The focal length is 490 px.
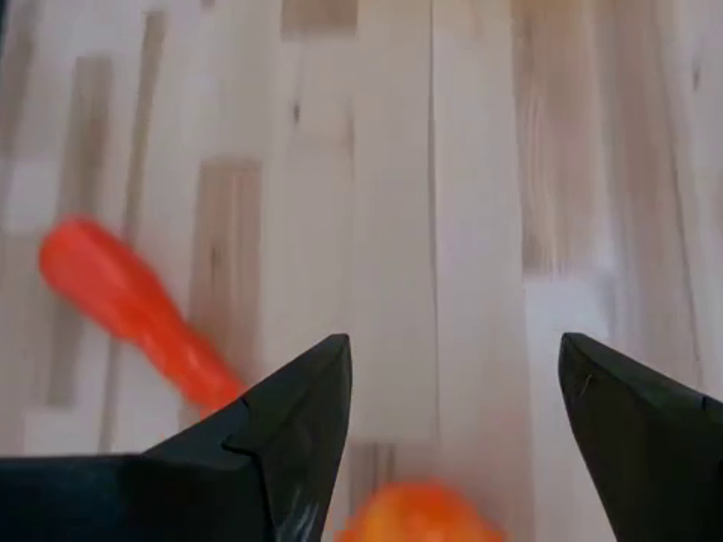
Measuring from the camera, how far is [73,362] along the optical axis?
0.280m

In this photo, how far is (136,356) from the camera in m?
0.273

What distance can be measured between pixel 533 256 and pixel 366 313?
0.290 feet

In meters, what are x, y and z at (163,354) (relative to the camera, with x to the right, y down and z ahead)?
(-0.092, 0.039, 0.240)

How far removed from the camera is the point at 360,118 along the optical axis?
10.73 inches

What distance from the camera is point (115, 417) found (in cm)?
26.9

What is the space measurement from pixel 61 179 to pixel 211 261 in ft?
0.369

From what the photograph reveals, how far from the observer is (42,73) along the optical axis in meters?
0.326

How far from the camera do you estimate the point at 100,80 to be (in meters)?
0.316

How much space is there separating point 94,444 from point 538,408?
22.8 cm

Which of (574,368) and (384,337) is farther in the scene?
(384,337)

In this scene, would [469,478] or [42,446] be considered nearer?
[469,478]

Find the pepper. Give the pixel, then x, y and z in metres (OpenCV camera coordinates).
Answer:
[413,517], at (0.021, 0.097, 0.190)

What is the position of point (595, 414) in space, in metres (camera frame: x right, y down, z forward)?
(0.043, 0.026, 0.085)

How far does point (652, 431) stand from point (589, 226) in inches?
7.33

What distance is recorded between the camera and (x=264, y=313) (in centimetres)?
26.2

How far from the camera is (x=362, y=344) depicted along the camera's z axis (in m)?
0.247

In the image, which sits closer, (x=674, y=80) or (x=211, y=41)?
(x=674, y=80)
